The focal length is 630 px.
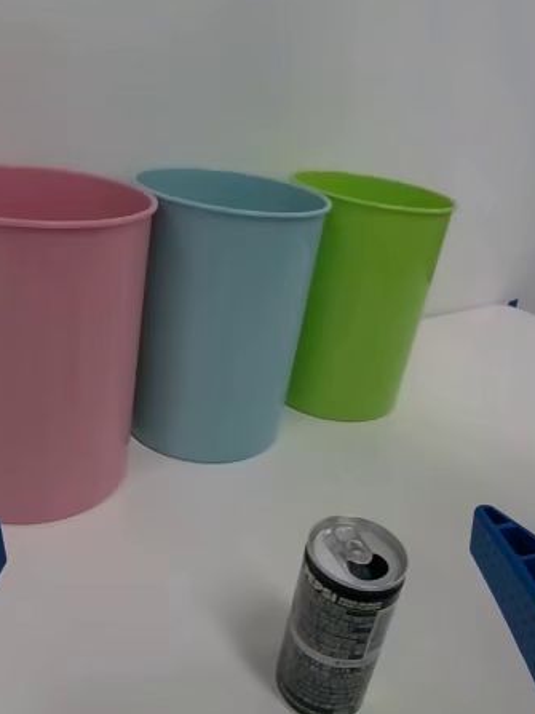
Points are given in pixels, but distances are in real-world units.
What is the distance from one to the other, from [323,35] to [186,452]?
0.427m

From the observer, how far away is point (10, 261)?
0.355m

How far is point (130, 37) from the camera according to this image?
505 millimetres

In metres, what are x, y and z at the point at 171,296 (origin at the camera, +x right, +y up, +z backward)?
(-0.074, 0.047, -0.481)

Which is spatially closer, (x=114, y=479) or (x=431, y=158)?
(x=114, y=479)

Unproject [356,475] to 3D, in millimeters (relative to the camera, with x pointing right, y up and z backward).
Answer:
(80, -106, -568)

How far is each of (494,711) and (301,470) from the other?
24.3cm

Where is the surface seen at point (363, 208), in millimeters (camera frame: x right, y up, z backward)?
(83, 129, -549)

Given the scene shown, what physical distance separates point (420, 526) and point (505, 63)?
612 mm

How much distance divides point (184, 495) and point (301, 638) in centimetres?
19.9

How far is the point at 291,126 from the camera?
64.3 cm

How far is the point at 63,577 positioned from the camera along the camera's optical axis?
0.409 m

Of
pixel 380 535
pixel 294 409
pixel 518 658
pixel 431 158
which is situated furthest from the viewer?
pixel 431 158

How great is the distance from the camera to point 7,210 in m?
0.477

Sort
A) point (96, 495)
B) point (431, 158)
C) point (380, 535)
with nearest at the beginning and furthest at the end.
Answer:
point (380, 535)
point (96, 495)
point (431, 158)

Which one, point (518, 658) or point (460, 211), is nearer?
point (518, 658)

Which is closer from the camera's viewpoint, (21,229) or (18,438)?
(21,229)

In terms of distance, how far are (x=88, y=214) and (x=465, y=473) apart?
0.408 m

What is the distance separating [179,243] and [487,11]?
53.3 centimetres

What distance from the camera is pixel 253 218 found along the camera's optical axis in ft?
1.471

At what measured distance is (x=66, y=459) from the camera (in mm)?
435

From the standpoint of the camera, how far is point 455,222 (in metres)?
0.898

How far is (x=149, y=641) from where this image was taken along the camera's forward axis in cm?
37.3
